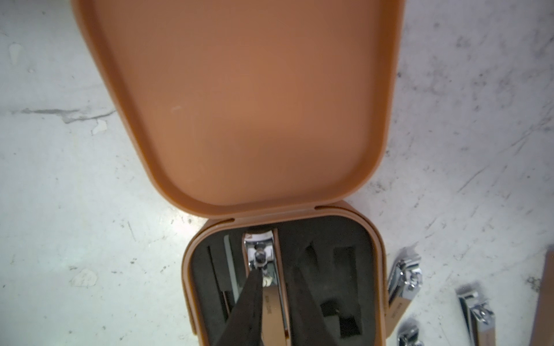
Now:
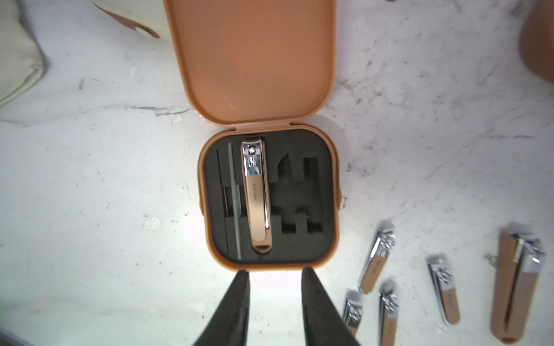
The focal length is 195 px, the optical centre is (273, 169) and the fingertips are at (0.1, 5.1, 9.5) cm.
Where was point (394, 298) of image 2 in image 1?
[418, 344]
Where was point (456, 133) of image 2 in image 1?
[501, 126]
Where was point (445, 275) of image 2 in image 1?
[484, 314]
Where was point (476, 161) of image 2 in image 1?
[525, 163]
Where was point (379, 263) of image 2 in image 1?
[400, 305]
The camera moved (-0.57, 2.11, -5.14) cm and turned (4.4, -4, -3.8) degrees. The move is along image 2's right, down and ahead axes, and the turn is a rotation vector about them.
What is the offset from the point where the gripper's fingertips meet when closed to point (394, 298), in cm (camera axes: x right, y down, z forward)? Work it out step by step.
Same point in image 1: (418, 344)
Lens distortion: small
Corrected for the turn = (418, 344) rotated by (-4.4, 4, 3.8) degrees = (439, 396)
Shift in y = 396 - 298 = 98 px
Pixels from centre = 396 - 169 = 227 px
Depth = (focal length * move down - pixels from centre * move ahead) / shift = (195 * 2.11 - 227 * (-5.14)) / 98 = (411.45 - (-1166.78)) / 98 = 1578.23 / 98 = 16.1 cm
Right of the camera: about 10.0 cm
Down from the camera: about 10.0 cm
Offset = (right, down, depth) - fingertips = (10.0, 10.0, 16.1) - (0.1, 5.1, 9.5) = (9.9, 4.9, 6.6) cm
Is that point where the fingertips would close? no
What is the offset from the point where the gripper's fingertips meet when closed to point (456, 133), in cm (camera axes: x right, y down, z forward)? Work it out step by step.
Same point in image 1: (501, 126)
Lens distortion: small
Corrected for the turn = (501, 126) rotated by (-4.4, 4, 3.8) degrees = (535, 155)
Shift in x = 535 - 456 = 79 px
Pixels from centre = 535 - 273 = 262 px
Depth = (focal length * move right - pixels from centre * move ahead) / shift = (195 * (-0.57) - 262 * (-5.14)) / 79 = (-111.15 - (-1346.68)) / 79 = 1235.53 / 79 = 15.6 cm
Right of the camera: about 14.7 cm
Down from the camera: about -2.7 cm
Offset = (right, down, depth) - fingertips = (14.7, -2.7, 15.6) - (0.1, 5.1, 9.5) = (14.6, -7.8, 6.1) cm
Is that point where the fingertips would close? no
